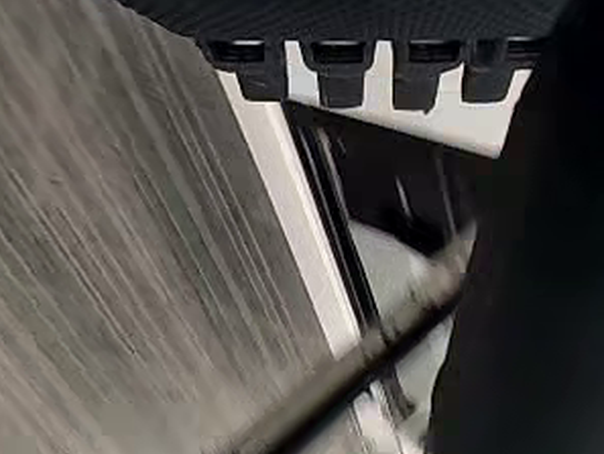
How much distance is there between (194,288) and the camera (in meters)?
0.88

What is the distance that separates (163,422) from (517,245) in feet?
3.10

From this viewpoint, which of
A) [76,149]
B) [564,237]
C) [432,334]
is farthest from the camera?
[76,149]

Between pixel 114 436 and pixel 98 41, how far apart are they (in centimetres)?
53.5

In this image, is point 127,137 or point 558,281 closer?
point 558,281

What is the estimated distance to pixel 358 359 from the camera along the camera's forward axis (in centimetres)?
39.3

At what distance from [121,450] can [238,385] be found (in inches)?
7.60

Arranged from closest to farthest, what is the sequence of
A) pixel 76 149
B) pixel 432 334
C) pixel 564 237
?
pixel 564 237 → pixel 432 334 → pixel 76 149

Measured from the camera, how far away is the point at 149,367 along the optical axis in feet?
2.90

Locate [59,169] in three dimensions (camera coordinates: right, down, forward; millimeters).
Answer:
(-269, -65, 711)

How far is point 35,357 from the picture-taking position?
0.78 meters

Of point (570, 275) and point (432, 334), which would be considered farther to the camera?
point (432, 334)

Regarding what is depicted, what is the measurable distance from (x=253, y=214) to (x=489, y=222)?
83.7 centimetres

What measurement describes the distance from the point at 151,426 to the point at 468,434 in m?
0.92

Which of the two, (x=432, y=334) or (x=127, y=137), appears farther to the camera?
(x=127, y=137)

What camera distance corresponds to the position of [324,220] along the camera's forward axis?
2.471 ft

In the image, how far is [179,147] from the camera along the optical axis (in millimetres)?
787

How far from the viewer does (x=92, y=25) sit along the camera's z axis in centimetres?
67.3

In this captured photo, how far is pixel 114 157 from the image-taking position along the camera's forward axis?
0.74 metres

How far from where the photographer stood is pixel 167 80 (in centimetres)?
74.4

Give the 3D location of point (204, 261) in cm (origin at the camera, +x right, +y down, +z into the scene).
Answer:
(-13.5, 4.8, 87.5)

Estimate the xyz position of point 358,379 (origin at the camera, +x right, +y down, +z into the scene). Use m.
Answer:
(0.036, 0.095, 0.382)

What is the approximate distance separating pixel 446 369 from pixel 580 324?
22 millimetres
